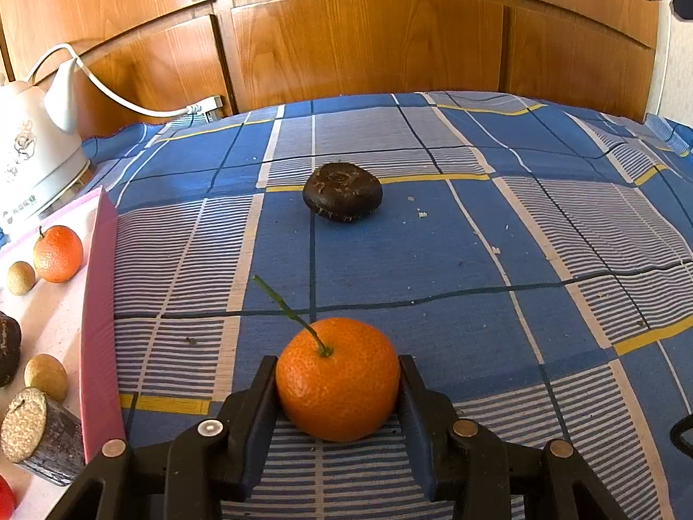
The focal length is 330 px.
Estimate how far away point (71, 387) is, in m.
0.114
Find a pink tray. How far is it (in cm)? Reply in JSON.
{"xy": [99, 313], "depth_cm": 12.6}
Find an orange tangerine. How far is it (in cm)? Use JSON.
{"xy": [337, 378], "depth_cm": 9.2}
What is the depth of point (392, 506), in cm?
8.6
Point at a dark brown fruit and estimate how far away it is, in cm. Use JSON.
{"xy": [342, 191], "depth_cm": 18.0}
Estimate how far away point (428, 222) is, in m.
0.187
